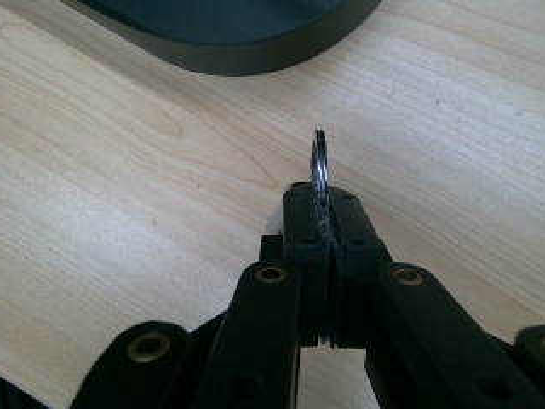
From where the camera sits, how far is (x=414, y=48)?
153 millimetres

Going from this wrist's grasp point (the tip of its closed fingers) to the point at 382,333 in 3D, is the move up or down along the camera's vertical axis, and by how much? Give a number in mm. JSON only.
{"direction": "down", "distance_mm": 17}

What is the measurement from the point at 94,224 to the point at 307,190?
0.344 feet

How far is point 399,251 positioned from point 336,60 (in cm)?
8.5

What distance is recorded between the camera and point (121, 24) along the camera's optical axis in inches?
5.51

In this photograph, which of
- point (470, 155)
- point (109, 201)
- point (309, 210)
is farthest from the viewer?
point (109, 201)

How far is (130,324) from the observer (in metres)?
0.163

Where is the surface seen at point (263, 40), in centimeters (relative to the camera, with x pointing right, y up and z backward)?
(-0.3, 5.9, -13.2)

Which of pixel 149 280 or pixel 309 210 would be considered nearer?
pixel 309 210

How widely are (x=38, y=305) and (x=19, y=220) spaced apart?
0.040 meters

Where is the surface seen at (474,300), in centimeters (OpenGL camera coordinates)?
(8.1, -3.9, -14.5)

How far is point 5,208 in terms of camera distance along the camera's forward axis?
177 millimetres

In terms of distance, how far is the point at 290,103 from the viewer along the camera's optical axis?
16.0cm

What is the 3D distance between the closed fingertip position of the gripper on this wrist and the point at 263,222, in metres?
0.050

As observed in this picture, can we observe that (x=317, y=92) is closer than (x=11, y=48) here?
Yes

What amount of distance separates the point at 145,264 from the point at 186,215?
0.092 ft

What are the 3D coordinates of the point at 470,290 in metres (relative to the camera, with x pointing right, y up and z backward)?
(0.080, -0.035, -0.146)

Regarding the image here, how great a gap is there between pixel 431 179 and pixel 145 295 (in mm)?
131

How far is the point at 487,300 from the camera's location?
145 millimetres

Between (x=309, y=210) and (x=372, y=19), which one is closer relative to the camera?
(x=309, y=210)

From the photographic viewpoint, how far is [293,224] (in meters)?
0.090

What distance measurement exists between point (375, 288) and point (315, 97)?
0.346 feet

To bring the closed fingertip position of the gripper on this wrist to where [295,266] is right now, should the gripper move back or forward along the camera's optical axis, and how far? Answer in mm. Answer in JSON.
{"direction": "back", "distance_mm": 35}

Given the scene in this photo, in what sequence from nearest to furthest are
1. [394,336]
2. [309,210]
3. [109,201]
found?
[394,336] → [309,210] → [109,201]

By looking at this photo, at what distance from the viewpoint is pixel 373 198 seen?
0.505 ft

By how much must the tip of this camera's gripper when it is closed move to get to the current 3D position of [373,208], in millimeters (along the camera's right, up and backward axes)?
(29, 5, -42)

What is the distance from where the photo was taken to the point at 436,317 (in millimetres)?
60
